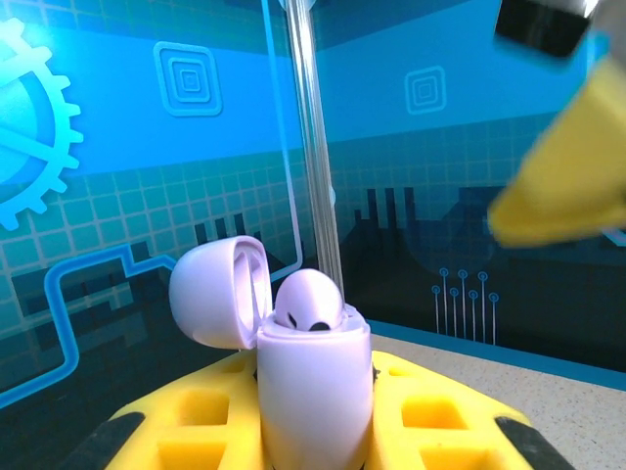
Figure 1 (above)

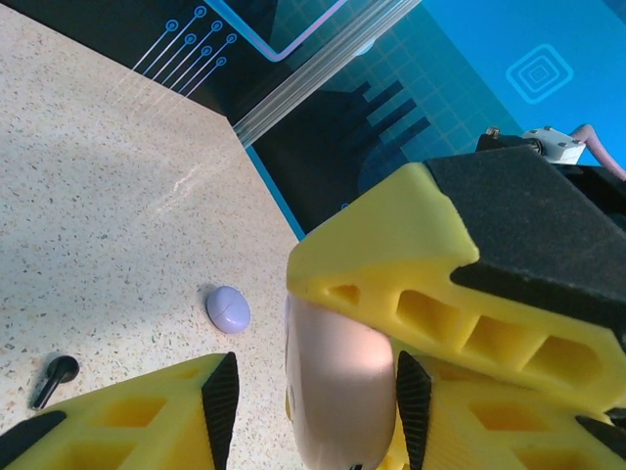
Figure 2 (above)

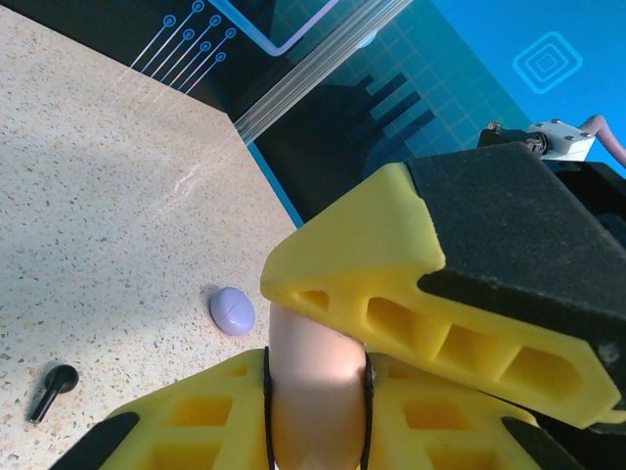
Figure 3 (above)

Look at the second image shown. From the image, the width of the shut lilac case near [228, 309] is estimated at 43 millimetres.
